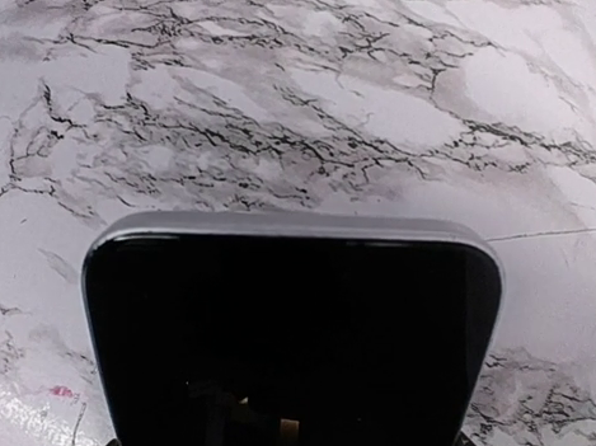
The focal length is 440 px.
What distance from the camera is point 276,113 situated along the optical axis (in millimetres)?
167

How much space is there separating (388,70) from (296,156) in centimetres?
5.8

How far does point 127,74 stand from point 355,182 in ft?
0.337

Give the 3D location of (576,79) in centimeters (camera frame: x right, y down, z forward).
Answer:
(14.7, -7.6, 19.1)

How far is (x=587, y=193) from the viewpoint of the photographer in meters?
0.175

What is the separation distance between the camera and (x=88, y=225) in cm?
14.9

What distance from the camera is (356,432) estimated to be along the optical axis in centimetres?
7.9

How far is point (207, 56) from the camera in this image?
170 millimetres

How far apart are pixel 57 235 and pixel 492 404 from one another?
7.01 inches

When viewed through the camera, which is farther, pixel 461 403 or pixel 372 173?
pixel 372 173

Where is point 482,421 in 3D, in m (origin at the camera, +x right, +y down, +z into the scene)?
(0.072, 0.075, 0.146)

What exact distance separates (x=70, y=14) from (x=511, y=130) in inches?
8.21

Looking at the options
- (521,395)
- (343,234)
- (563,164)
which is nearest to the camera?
(343,234)

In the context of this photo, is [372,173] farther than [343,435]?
Yes

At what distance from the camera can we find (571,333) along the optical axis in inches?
6.24

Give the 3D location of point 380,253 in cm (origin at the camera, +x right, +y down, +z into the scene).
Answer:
(1.3, 0.5, 6.6)

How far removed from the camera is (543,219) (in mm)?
169

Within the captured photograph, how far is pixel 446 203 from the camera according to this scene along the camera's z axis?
165 mm

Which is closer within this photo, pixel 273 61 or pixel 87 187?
pixel 87 187

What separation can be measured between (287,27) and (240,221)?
13.9 cm

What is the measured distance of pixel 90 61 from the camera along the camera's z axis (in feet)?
0.541

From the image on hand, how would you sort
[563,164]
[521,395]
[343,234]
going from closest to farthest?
[343,234], [521,395], [563,164]

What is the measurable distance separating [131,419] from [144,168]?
103 millimetres
